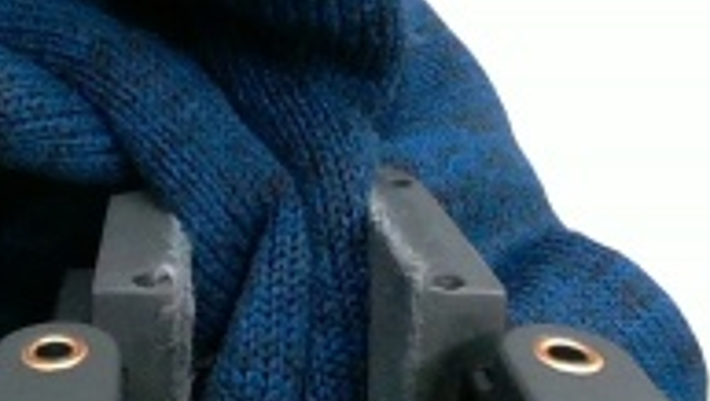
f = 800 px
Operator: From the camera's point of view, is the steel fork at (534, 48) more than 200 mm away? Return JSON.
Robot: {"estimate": null}
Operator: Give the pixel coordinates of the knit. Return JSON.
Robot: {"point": [277, 288]}
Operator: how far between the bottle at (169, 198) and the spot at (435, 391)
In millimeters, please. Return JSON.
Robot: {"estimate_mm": null}
